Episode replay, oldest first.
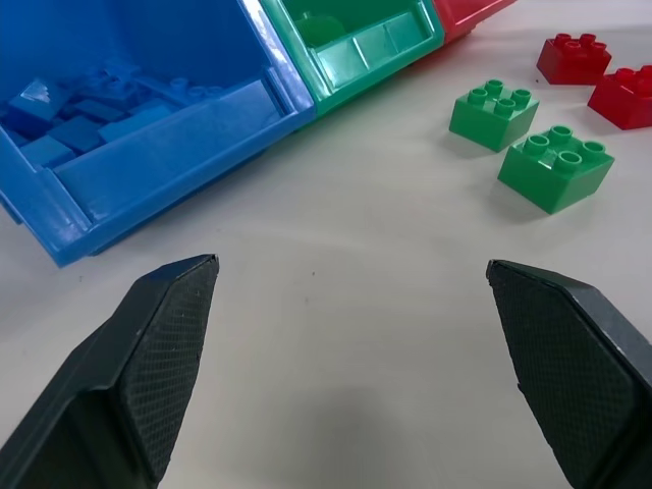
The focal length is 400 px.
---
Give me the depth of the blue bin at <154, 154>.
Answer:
6 in
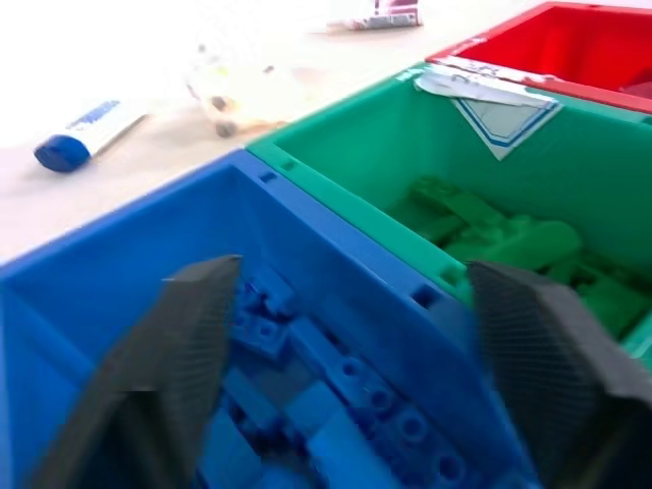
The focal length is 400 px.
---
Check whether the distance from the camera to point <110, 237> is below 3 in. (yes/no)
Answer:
no
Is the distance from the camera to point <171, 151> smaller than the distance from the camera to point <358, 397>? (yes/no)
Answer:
no
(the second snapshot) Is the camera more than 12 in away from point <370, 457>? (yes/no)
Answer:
no
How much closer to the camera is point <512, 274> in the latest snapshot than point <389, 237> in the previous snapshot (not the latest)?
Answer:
3 in
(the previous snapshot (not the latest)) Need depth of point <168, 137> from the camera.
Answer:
6 in
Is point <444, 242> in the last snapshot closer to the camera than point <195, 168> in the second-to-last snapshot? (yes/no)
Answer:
no
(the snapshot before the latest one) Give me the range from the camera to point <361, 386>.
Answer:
5 in
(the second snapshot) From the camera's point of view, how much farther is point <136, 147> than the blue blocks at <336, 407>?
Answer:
10 in
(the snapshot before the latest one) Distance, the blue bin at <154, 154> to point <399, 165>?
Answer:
5 in
